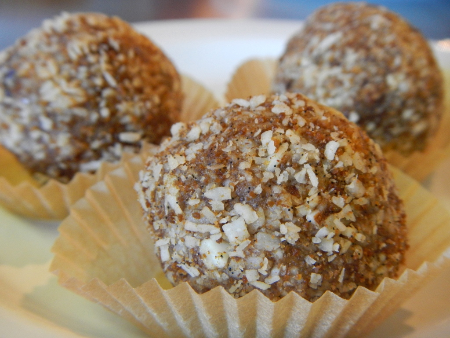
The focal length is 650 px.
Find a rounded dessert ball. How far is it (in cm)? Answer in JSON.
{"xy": [273, 202], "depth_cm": 8.2}
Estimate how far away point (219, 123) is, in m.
0.09
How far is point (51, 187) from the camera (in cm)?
11.1
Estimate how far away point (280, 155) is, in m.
0.08
